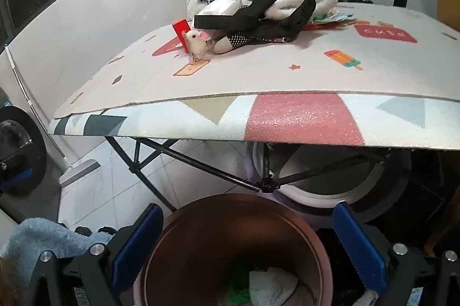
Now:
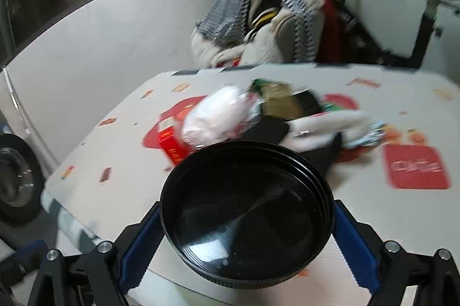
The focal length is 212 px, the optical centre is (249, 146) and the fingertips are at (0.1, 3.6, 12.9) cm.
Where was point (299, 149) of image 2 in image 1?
[283, 14]
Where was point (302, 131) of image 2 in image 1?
[284, 6]
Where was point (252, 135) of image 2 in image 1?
[246, 11]
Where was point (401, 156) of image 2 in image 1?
[370, 28]
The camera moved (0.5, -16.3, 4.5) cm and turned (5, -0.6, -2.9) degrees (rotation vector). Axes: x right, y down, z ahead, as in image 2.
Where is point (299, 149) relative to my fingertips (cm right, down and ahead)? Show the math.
Match in image 1: (283, 14)
Lens distortion: too large to triangulate
Depth ~ 22.2 cm
Right of the camera ~ 5.4 cm
Down from the camera ~ 0.3 cm
Offset = (right, down, depth) - fingertips = (5.4, 0.3, 22.2) - (0.1, 3.6, 12.9) = (5.3, -3.3, 9.3) cm
Would closing now pinch that exact spot? no
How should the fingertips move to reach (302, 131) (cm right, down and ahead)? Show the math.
Match in image 1: (284, 6)
Lens distortion: too large to triangulate
Depth ~ 21.7 cm
Right of the camera ~ 5.6 cm
Down from the camera ~ -1.6 cm
Offset = (right, down, depth) - fingertips = (5.6, -1.6, 21.7) - (0.1, 3.6, 12.9) = (5.5, -5.2, 8.8) cm
Would closing now pinch that exact spot? no
